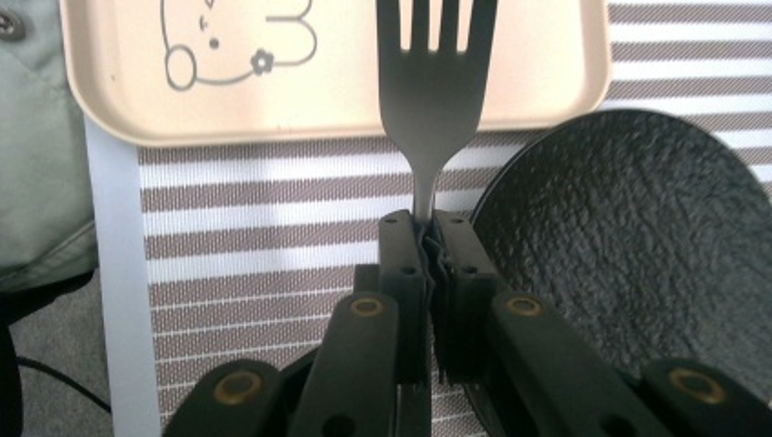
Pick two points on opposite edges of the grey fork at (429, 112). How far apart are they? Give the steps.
Physical size ~ 2.6 cm
Opposite edges: (381, 112), (479, 112)
Size in the image = 479 - 381 = 98 px
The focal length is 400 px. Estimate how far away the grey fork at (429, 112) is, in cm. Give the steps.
Depth = focal length * physical size / size in the image = 400 * 2.6 / 98 = 10.6 cm
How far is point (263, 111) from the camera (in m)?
0.194
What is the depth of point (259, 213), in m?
0.196
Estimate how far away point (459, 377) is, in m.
0.079
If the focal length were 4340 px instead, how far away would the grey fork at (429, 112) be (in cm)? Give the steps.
Depth = focal length * physical size / size in the image = 4340 * 2.6 / 98 = 115.1 cm
